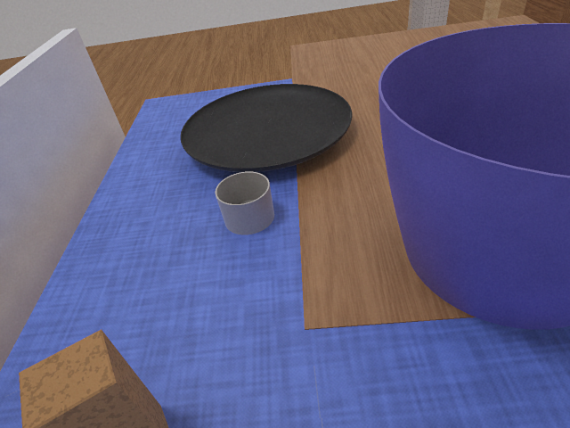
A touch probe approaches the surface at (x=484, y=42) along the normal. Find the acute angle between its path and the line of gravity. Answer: 86 degrees.
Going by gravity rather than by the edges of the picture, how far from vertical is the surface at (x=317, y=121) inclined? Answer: 90 degrees.
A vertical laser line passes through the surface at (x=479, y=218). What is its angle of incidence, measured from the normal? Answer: 82 degrees.
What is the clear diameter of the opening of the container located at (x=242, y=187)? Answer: 5 cm.
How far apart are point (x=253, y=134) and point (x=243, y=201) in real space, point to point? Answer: 13 cm.
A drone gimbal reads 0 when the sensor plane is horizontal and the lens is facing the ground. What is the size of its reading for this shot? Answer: 50 degrees.
